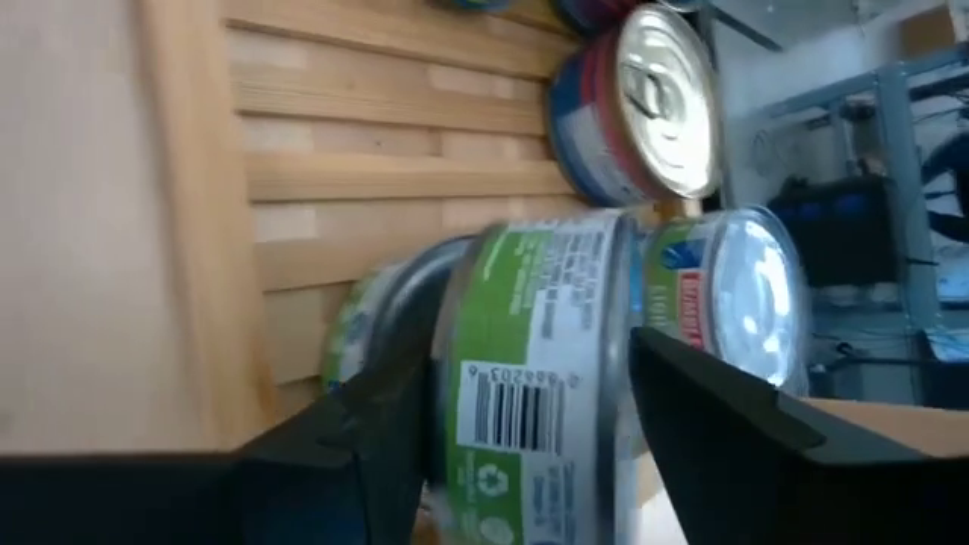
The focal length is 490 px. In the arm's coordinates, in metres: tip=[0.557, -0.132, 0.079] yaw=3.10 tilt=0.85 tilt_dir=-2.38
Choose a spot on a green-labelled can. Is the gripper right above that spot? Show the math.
Green-labelled can: pixel (530, 400)
Going straight down, the gripper lands at: (377, 365)
Gap right in the picture ≈ -0.017 m (measured parallel to the ground, though from here the point appears right of the landing spot)
Gap up in the picture ≈ -0.009 m
Picture right, in the arm's axes = (cos(yaw), sin(yaw)) = (cos(3.10), sin(3.10)) = (-0.999, 0.042)
Picture up, in the arm's axes = (-sin(yaw), cos(yaw)) = (-0.042, -0.999)
Move = gap right · picture right + gap up · picture up = -0.017 · (-0.999, 0.042) + (-0.009) · (-0.042, -0.999) = (0.017, 0.008) m
Goal = tip + move = (0.557, -0.132) + (0.017, 0.008) = (0.574, -0.124) m
Length of the move = √(0.017² + 0.008²) = 0.019 m
Lined up (within 0.02 m)? 0.019 < 0.02, so yes
